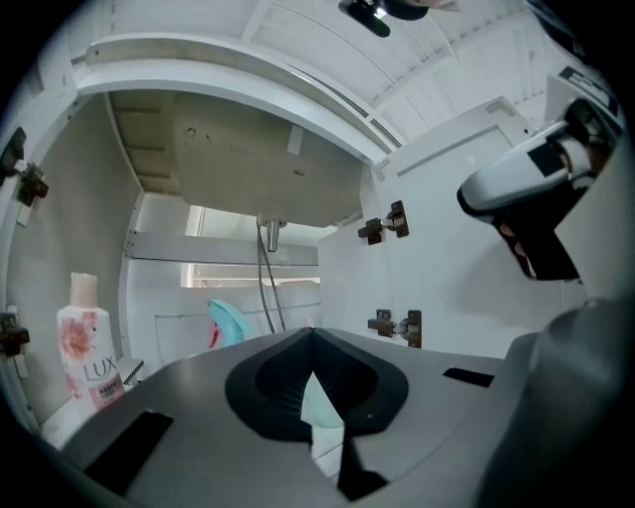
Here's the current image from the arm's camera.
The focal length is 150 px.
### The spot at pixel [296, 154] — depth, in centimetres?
roughly 25.8cm

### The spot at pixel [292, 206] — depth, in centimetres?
roughly 41.7cm

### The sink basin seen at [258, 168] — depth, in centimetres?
roughly 26.6cm

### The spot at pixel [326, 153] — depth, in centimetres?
roughly 25.9cm

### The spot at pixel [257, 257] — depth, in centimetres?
roughly 51.6cm

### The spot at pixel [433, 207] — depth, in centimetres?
roughly 18.6cm

